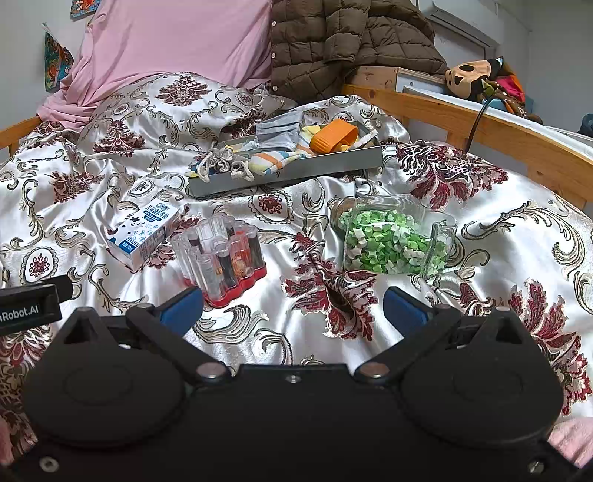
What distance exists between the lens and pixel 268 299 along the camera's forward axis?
0.921ft

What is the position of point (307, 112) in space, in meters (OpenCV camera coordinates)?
(0.034, -0.360, 0.790)

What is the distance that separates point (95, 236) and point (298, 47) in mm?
892

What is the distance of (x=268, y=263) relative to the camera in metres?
0.331

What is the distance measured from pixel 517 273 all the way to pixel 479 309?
0.209 feet

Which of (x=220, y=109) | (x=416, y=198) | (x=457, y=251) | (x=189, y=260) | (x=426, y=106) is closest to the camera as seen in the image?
(x=189, y=260)

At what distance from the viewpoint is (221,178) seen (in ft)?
1.559

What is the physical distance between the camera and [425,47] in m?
0.737

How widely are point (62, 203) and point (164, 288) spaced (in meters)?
0.341

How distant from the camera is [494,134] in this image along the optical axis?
0.364 meters

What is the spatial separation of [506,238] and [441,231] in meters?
0.082

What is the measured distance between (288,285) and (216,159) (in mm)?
281

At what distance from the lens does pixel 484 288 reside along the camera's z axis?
254mm

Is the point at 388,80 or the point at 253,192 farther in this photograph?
the point at 388,80

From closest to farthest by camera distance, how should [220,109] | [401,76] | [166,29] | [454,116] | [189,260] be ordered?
[189,260] < [454,116] < [401,76] < [220,109] < [166,29]

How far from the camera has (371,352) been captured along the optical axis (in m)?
0.226

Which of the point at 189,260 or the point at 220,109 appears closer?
the point at 189,260

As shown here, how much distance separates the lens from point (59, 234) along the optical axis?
0.327 m

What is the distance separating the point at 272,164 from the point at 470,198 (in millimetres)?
306

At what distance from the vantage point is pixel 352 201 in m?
0.400

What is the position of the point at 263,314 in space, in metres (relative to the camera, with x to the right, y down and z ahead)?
(-0.032, 0.083, 0.263)

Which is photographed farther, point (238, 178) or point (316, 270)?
point (238, 178)

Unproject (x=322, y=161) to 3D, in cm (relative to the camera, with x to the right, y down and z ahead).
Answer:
(4.5, -11.7, 45.4)
